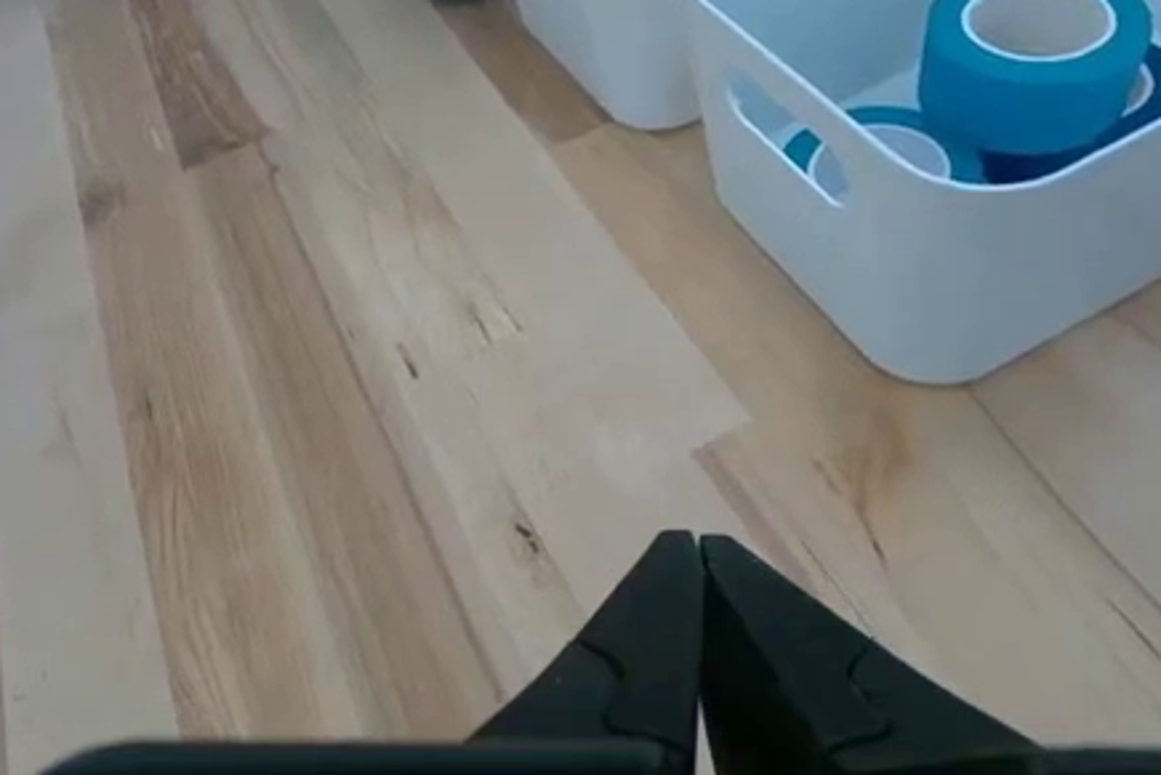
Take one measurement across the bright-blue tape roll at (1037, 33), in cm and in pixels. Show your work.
Actual size: about 5.9 cm
Edges: (924, 46), (1138, 71)
Size in the image = sqrt((1138 - 924)^2 + (71 - 46)^2) = 215 px
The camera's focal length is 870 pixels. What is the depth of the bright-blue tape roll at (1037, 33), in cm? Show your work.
Depth = focal length * actual size / size in the image = 870 * 5.9 / 215 = 23.9 cm
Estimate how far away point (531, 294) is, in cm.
29.2
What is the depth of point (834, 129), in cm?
20.3
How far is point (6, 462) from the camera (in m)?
0.281
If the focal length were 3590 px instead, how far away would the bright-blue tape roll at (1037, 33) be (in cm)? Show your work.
Depth = focal length * actual size / size in the image = 3590 * 5.9 / 215 = 98.5 cm
